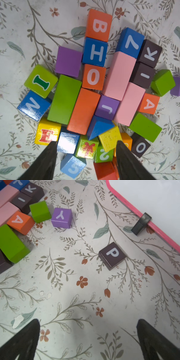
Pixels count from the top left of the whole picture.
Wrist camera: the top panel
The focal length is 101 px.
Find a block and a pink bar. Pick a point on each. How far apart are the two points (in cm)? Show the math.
Block: at (149, 104), depth ~ 15.9 cm
Pink bar: at (129, 104), depth ~ 15.3 cm
Difference across the image ~ 3.4 cm
Depth difference = 15.9 - 15.3 = 0.6 cm
Distance = sqrt(difference across the image**2 + depth difference**2) = sqrt(3.4**2 + 0.6**2) = 3.5 cm
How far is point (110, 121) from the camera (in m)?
0.147
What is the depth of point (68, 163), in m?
0.153
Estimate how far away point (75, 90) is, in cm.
13.3
